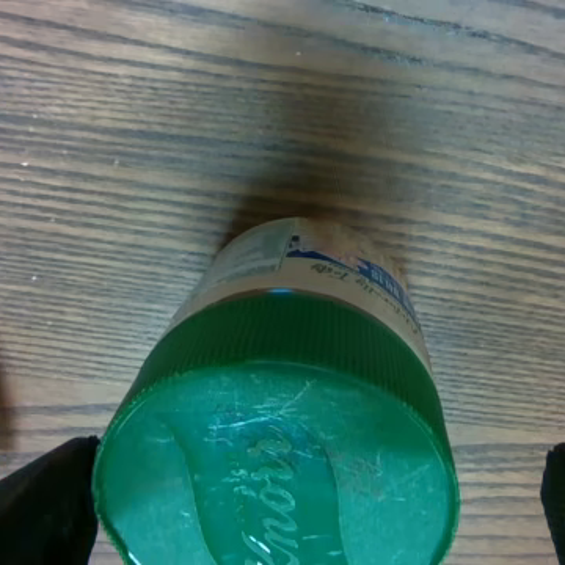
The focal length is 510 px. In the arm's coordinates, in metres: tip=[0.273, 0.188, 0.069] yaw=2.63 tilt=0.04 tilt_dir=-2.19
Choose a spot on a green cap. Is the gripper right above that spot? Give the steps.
Green cap: at (275, 463)
Where the gripper would land: (327, 467)
Gap right in the picture ≈ -0.009 m
Gap up in the picture ≈ 0.010 m
Picture right, in the arm's axes = (cos(yaw), sin(yaw)) = (cos(2.63), sin(2.63)) = (-0.872, 0.490)
Picture up, in the arm's axes = (-sin(yaw), cos(yaw)) = (-0.490, -0.872)
Move = gap right × picture right + gap up × picture up = -0.009 × (-0.872, 0.490) + 0.010 × (-0.490, -0.872) = (0.003, -0.013) m
New position = tip + move = (0.273, 0.188) + (0.003, -0.013) = (0.276, 0.175) m
Distance to move = √(0.003² + (-0.013)²) = 0.013 m
Lined up (within 0.02 m)? 0.013 < 0.02, so yes
